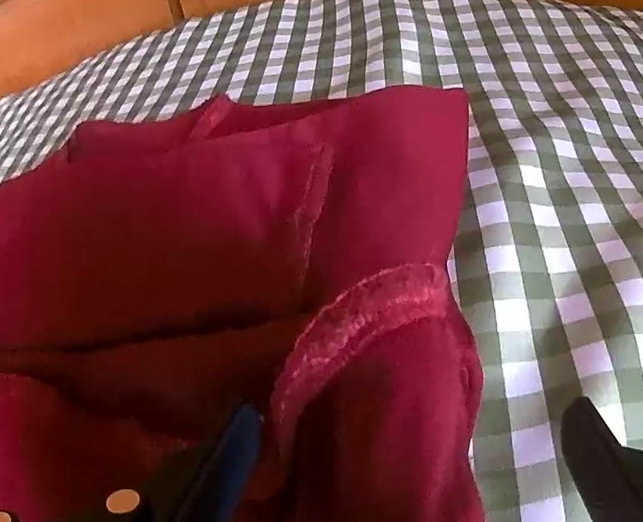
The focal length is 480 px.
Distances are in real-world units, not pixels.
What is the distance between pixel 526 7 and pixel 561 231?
28.9 cm

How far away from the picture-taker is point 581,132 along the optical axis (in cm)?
26.5

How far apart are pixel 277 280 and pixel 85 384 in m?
0.098

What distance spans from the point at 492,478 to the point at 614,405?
5.5 centimetres

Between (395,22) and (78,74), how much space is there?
0.382 metres

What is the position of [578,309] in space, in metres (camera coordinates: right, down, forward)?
(0.107, 0.020, 0.182)

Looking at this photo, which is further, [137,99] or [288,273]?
[137,99]

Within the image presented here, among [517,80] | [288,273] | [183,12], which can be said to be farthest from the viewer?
[183,12]

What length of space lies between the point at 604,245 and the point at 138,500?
0.709 feet

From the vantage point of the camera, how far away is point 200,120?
0.297 m

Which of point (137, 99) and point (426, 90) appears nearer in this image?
point (426, 90)

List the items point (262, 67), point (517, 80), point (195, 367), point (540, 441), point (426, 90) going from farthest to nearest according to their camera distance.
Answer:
point (262, 67)
point (517, 80)
point (426, 90)
point (195, 367)
point (540, 441)

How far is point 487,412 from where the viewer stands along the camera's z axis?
0.163 meters

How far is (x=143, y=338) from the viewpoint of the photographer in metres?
0.200

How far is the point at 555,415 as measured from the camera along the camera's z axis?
154 millimetres

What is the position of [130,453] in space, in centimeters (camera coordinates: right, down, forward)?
(-7.7, 7.2, 16.6)

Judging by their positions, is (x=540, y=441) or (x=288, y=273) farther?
(x=288, y=273)

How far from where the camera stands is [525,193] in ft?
0.758

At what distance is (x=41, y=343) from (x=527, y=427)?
221 millimetres

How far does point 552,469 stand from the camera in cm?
14.2

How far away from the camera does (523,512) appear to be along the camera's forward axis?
5.30 inches

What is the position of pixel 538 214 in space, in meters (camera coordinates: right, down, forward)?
(0.106, -0.024, 0.221)

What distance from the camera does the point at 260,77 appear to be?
0.374 metres
